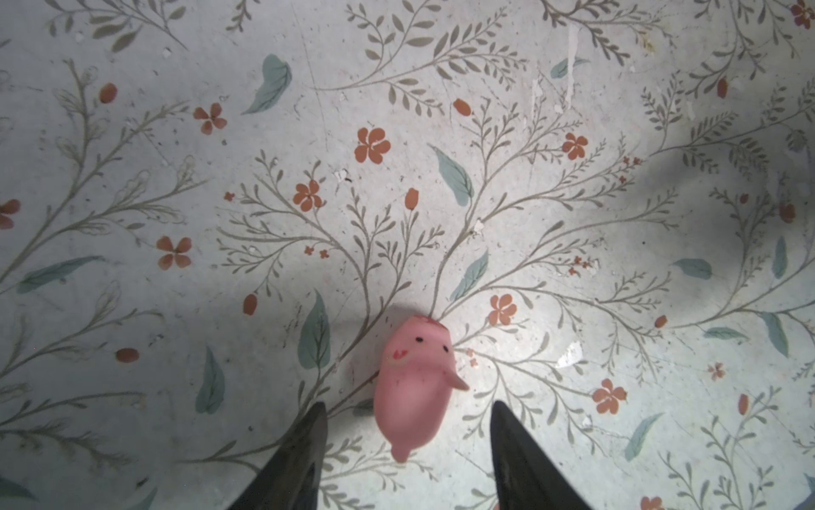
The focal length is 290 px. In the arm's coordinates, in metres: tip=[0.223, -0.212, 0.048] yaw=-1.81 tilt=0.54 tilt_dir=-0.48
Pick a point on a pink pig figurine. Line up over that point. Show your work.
Pink pig figurine: pixel (412, 379)
Where the gripper would land: (401, 406)
Gap right in the picture ≈ 0.004 m
Gap up in the picture ≈ 0.008 m
Picture right, in the arm's axes = (cos(yaw), sin(yaw)) = (cos(-1.81), sin(-1.81)) = (-0.237, -0.972)
Picture up, in the arm's axes = (-sin(yaw), cos(yaw)) = (0.972, -0.237)
Move = gap right · picture right + gap up · picture up = 0.004 · (-0.237, -0.972) + 0.008 · (0.972, -0.237) = (0.007, -0.006) m
Goal = tip + move = (0.223, -0.212) + (0.007, -0.006) = (0.230, -0.218) m
Length of the move = √(0.007² + (-0.006)²) = 0.009 m
Lined up already (within 0.02 m)? 0.009 < 0.02, so yes
